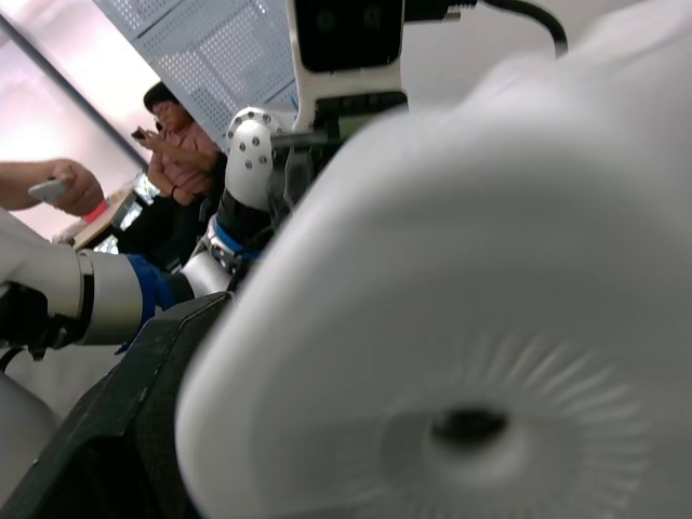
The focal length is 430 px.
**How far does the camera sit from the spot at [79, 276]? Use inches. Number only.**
10.9

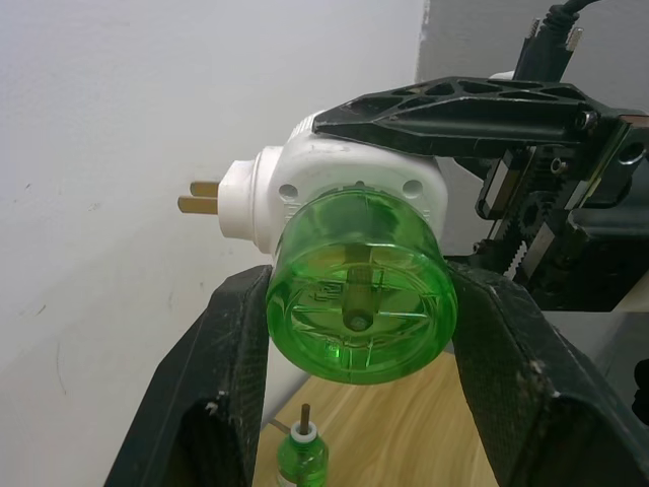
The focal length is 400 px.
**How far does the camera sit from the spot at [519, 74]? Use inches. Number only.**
6.0

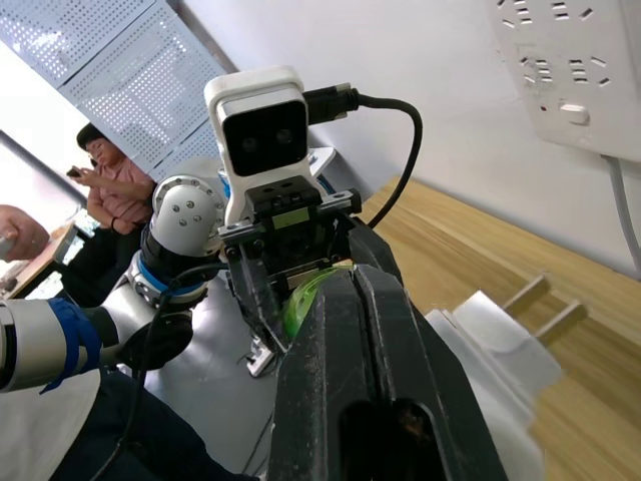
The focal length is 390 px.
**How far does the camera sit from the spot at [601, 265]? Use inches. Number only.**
15.0

